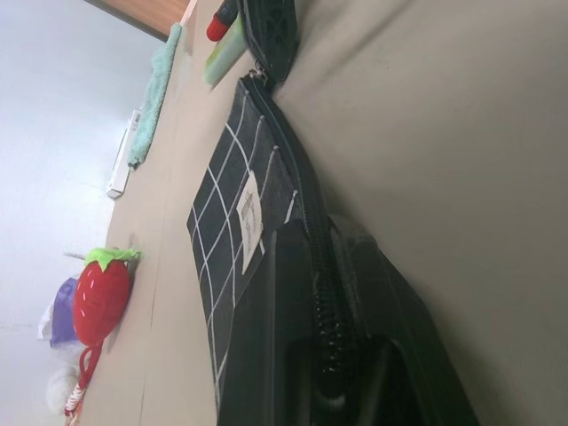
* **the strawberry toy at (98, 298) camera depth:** 38 centimeters.
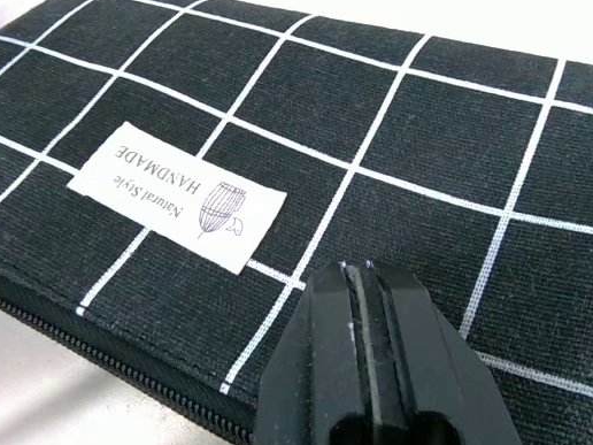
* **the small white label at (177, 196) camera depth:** 12 centimeters.
